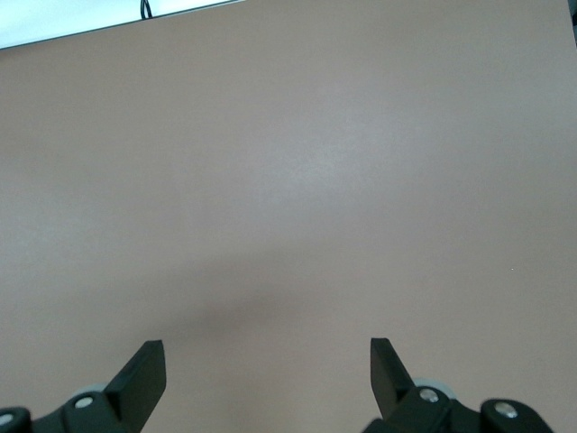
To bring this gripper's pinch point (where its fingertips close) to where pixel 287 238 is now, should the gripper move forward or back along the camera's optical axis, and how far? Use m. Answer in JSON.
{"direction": "forward", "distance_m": 0.469}

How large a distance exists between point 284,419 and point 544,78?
30.97 inches

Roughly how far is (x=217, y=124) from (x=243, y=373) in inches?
17.93

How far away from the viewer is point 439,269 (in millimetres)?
639

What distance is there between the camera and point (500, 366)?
0.648 meters

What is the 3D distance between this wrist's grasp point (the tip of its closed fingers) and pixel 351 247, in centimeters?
48.6

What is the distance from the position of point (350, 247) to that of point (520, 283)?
32.7cm

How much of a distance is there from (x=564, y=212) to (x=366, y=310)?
16.18 inches

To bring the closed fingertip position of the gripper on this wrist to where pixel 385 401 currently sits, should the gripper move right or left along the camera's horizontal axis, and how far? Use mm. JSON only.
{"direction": "right", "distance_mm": 45}

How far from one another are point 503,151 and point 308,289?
1.434ft

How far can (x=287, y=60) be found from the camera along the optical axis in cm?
62.1

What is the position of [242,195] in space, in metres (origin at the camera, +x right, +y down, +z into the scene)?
(-0.087, -0.041, 0.629)

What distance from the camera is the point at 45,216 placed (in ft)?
2.046

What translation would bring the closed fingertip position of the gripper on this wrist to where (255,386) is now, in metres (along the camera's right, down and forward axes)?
(-0.054, 0.251, 0.477)

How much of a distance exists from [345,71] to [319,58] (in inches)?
2.07

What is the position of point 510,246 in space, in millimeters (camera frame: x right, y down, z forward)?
(407, 53, 641)

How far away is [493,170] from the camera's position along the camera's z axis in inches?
25.01

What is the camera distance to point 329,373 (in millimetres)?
642

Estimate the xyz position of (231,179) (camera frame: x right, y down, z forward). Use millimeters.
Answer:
(-107, -68, 627)

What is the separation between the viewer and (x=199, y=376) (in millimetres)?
638

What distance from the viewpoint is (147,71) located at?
2.026ft

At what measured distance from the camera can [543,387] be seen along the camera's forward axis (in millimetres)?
650
